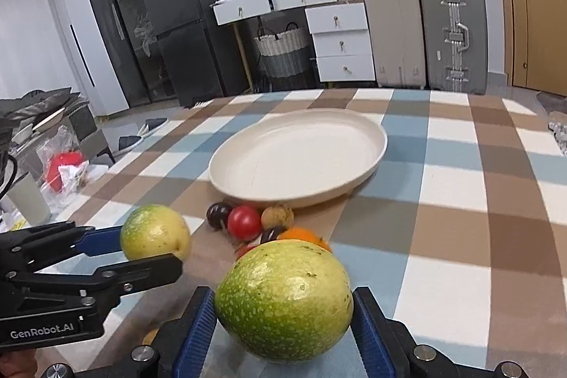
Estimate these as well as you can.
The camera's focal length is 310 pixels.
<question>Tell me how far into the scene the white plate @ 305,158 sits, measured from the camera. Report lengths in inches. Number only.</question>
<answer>13.5</answer>
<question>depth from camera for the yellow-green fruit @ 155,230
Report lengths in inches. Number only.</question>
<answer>7.0</answer>
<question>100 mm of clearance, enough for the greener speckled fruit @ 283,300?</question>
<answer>yes</answer>
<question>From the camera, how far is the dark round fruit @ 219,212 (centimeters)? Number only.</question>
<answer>27.5</answer>
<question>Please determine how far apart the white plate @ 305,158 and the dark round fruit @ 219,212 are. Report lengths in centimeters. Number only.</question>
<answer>12.5</answer>
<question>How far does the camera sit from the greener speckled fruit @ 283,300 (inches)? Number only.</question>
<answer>3.7</answer>
